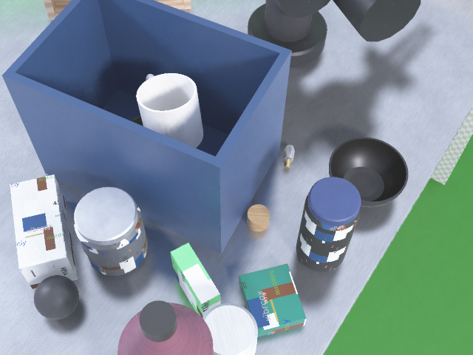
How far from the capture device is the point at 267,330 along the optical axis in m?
0.813

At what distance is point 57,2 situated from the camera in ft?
3.748

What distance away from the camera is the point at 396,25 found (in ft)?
3.145

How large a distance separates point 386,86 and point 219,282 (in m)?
0.450

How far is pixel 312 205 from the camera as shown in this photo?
0.765 meters

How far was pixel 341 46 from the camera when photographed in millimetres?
1110

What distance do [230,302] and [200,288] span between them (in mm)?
84

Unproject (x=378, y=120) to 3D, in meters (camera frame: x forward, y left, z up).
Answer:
(1.022, -0.230, 0.091)

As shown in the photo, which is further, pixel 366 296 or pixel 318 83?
pixel 366 296

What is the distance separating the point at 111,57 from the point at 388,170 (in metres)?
0.460

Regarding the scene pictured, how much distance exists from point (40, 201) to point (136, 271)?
16.1 centimetres

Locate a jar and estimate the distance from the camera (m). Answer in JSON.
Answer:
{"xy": [111, 231], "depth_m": 0.790}

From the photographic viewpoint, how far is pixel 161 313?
51.8 centimetres

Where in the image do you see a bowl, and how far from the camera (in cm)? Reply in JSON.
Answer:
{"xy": [370, 169], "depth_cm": 96.5}

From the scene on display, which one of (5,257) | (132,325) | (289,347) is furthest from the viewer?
(5,257)

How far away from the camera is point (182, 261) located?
803mm

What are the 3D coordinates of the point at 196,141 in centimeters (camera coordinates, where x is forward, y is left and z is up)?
(86.6, 5.5, 4.9)

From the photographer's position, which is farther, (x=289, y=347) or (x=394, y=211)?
(x=394, y=211)

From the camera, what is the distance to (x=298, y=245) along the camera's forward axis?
2.828ft
